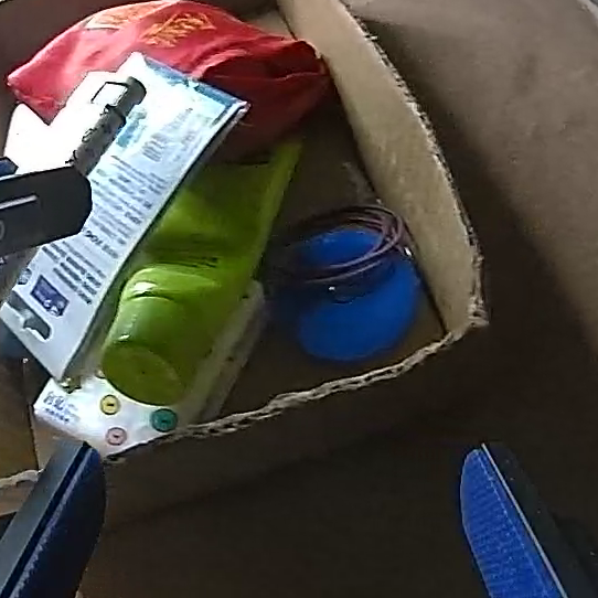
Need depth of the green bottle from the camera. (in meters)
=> 0.211
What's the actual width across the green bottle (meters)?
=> 0.037
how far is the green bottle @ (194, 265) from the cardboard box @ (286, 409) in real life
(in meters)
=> 0.064
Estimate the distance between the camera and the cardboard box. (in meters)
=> 0.166
